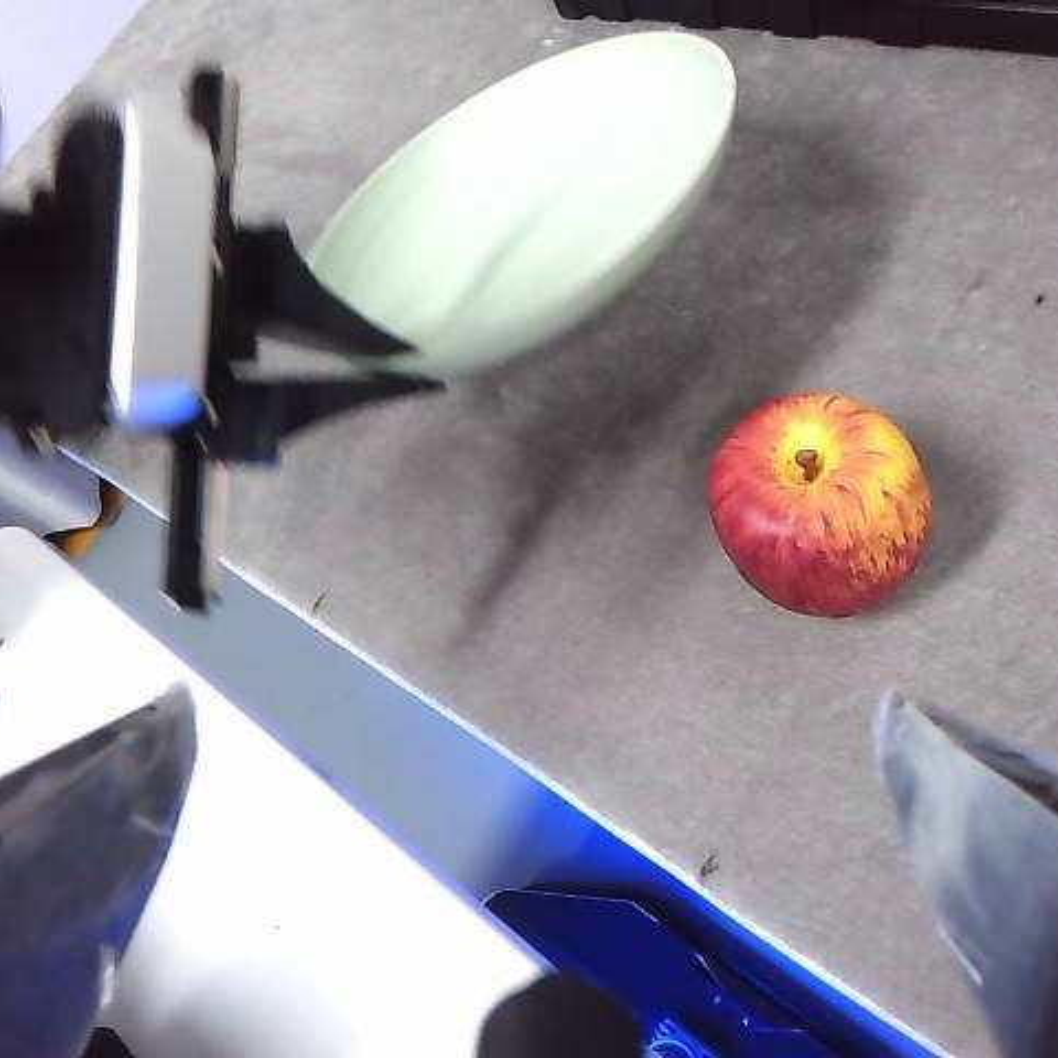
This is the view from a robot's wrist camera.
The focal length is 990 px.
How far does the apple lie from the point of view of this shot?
Approx. 309 mm

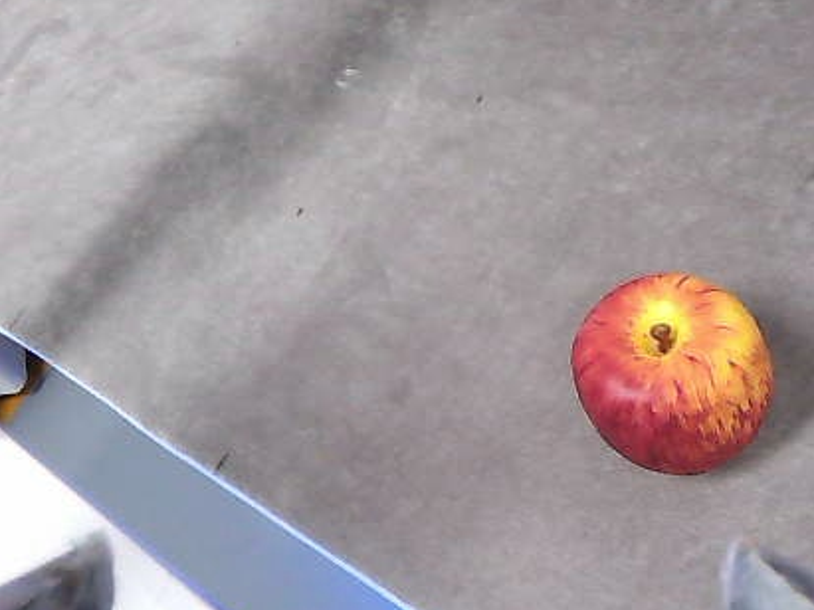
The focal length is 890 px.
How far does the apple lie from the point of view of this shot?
Approx. 310 mm

